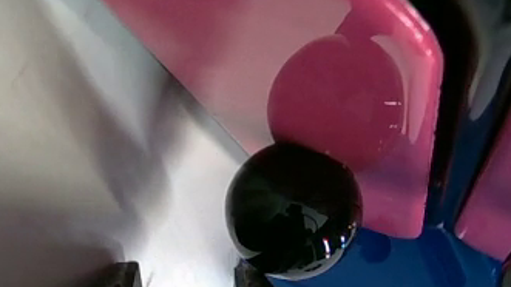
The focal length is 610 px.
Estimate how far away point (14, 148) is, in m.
0.102
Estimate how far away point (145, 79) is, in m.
0.131
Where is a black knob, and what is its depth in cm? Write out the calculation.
Position in the image: (295, 201)
Endpoints: (231, 188), (352, 237)
Span in the image = sqrt((352 - 231)**2 + (237 - 188)**2) = 131 px
Real span ~ 2.8 cm
Depth = focal length * real span / span in the image = 610 * 2.8 / 131 = 13.0 cm
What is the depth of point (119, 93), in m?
0.124
